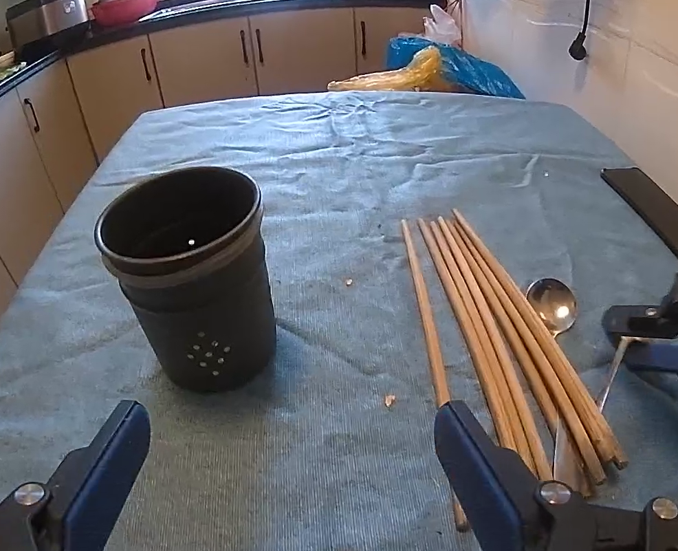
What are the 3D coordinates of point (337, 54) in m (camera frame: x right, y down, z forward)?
(0.011, -0.807, 1.398)

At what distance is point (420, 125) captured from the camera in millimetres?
509

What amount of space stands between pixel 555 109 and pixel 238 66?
1.18m

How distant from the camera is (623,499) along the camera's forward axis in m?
0.17

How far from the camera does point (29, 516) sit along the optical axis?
56mm

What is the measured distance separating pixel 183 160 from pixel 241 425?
0.34 meters

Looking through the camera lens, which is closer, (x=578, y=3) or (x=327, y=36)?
(x=578, y=3)

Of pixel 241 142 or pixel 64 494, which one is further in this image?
pixel 241 142

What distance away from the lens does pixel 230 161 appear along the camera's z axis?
1.440 feet

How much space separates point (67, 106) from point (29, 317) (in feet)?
4.79

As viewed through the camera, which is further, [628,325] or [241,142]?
[241,142]

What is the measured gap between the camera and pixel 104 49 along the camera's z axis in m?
1.24

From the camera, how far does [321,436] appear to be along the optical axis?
0.21 meters

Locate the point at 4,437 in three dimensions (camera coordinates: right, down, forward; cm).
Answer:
(-20.6, 10.1, 18.7)

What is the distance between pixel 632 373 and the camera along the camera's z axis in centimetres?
23.4

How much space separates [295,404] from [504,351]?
13.0cm

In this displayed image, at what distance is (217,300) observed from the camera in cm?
18.6

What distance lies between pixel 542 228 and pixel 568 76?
2.029 ft

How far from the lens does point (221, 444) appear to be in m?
0.20

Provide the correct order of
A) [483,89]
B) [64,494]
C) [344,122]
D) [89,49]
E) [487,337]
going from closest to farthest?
1. [64,494]
2. [487,337]
3. [344,122]
4. [483,89]
5. [89,49]

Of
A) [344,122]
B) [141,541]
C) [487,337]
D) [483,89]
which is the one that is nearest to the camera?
[141,541]

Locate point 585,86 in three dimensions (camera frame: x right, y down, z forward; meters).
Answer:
(0.503, -0.377, 0.680)

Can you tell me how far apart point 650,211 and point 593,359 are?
0.25 metres
